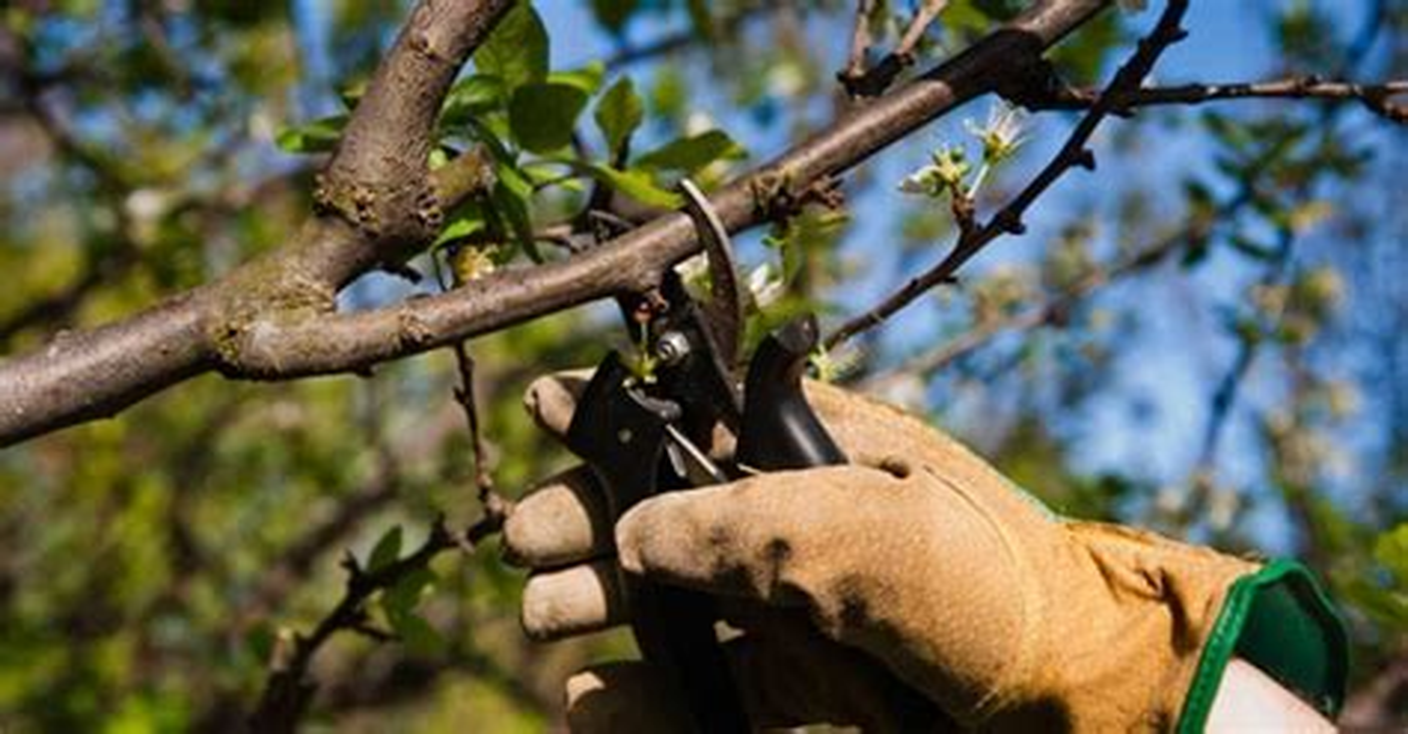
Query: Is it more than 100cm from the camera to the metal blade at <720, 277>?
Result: no
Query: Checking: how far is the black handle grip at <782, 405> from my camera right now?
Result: Estimated at 73.6cm.
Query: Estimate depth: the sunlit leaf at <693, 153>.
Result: 82.4cm.
